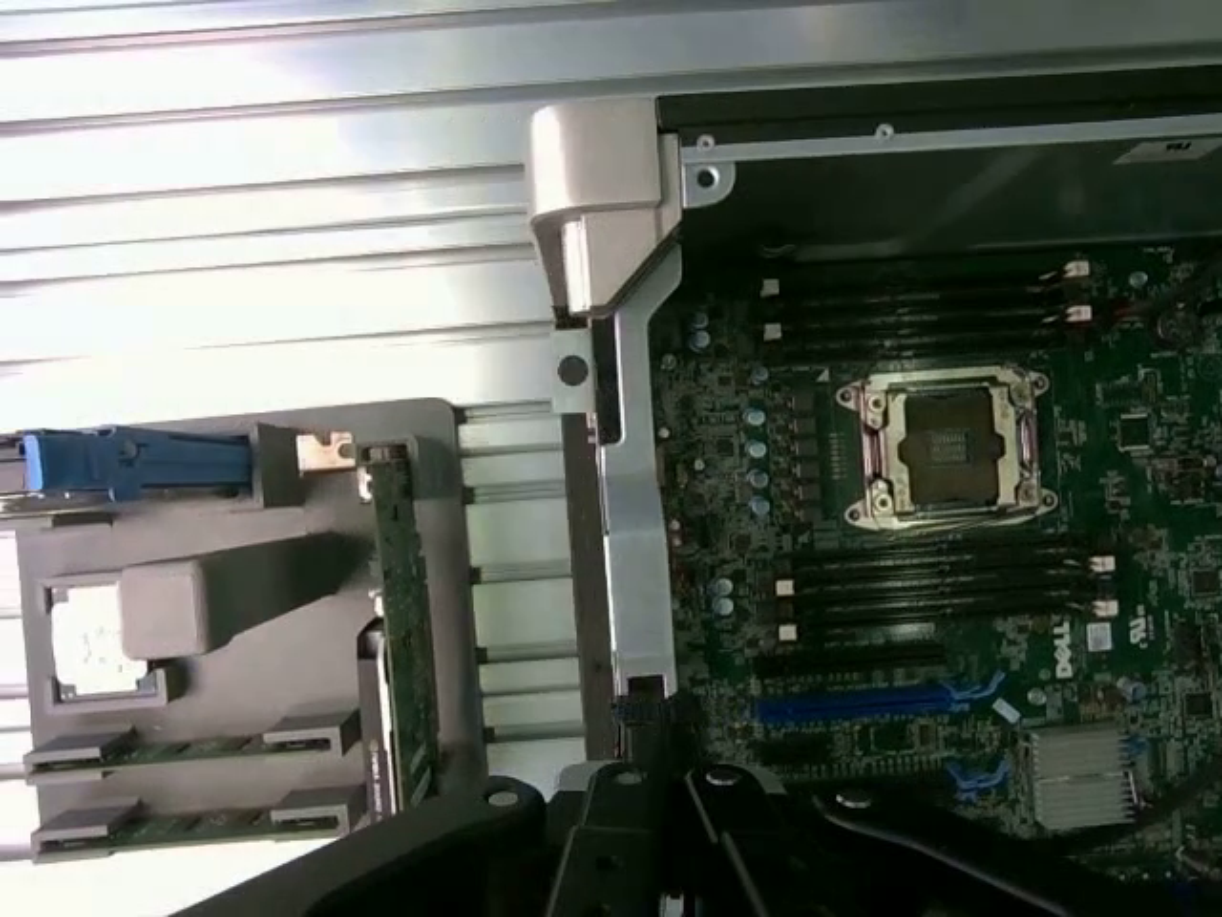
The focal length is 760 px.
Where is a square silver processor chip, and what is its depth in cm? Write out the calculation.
Position in the image: (948, 434)
Edges: (863, 453), (1035, 442)
Size in the image = sqrt((1035 - 863)^2 + (453 - 442)^2) = 172 px
Real size ≈ 8.2 cm
Depth = focal length * real size / size in the image = 760 * 8.2 / 172 = 36.2 cm
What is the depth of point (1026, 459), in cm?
35.1
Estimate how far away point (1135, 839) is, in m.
0.355
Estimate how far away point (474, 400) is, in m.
0.371
